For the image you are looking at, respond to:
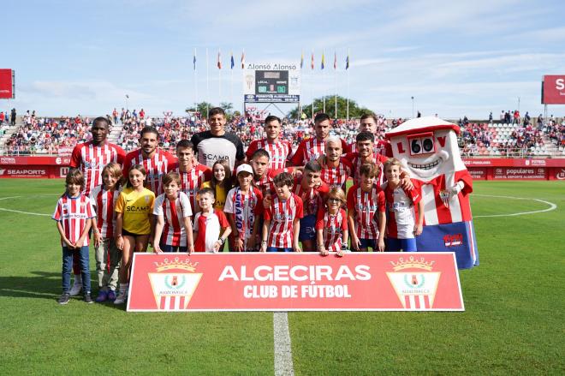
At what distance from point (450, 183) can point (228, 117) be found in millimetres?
50641

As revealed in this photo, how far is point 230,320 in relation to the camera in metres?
5.19

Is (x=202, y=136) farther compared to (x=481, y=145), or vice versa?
(x=481, y=145)

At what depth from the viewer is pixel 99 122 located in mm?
6492

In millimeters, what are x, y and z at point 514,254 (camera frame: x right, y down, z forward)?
(3885, 1116, 8711)

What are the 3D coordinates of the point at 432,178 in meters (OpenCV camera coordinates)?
(2.04, -0.13, 7.08)

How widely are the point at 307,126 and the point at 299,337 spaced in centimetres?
4169

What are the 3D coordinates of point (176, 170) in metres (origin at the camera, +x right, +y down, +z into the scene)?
(-1.29, -0.22, 6.34)

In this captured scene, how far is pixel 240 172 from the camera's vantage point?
6.05 metres

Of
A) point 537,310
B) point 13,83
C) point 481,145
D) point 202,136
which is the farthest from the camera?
point 13,83

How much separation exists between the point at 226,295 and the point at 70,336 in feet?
5.15

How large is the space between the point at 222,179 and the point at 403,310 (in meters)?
2.53

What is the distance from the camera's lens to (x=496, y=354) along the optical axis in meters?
4.36

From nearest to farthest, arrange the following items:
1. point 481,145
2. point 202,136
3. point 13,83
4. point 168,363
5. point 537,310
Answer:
point 168,363 < point 537,310 < point 202,136 < point 481,145 < point 13,83

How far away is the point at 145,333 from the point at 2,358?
117 centimetres

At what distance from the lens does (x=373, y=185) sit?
611 centimetres

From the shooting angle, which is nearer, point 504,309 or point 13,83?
point 504,309

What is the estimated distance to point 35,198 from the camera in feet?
59.4

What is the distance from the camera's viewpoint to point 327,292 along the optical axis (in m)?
5.60

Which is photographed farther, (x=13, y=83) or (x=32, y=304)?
(x=13, y=83)

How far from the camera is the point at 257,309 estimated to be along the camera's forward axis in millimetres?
5477

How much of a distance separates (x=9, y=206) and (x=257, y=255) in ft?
41.1

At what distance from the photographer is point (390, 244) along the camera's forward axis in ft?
20.7
